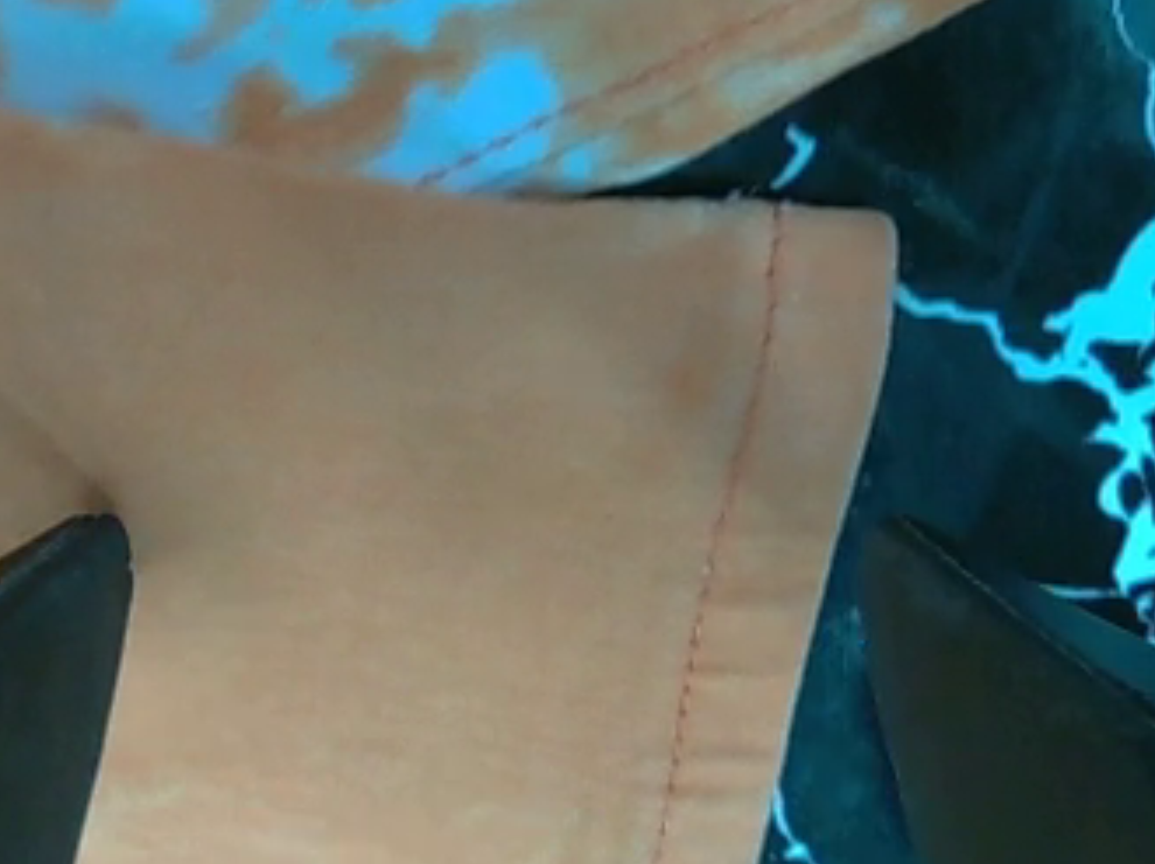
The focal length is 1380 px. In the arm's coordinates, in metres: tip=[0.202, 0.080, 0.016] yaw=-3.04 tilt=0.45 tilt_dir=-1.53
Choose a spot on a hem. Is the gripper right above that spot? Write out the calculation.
Hem: at (722, 571)
Where the gripper would land: (490, 520)
Offset right in the image ≈ 0.027 m
Offset up in the image ≈ -0.007 m
Image right, in the arm's axes = (cos(yaw), sin(yaw)) = (cos(-3.04), sin(-3.04)) = (-0.995, -0.101)
Image up, in the arm's axes = (-sin(yaw), cos(yaw)) = (0.101, -0.995)
Move = offset right * image right + offset up * image up = 0.027 * (-0.995, -0.101) + (-0.007) * (0.101, -0.995) = (-0.028, 0.004) m
Goal = tip + move = (0.202, 0.080) + (-0.028, 0.004) = (0.174, 0.084) m
Length of the move = sqrt((-0.028)^2 + 0.004^2) = 0.028 m
Lined up (within 0.02 m)? 0.028 >= 0.02, so no
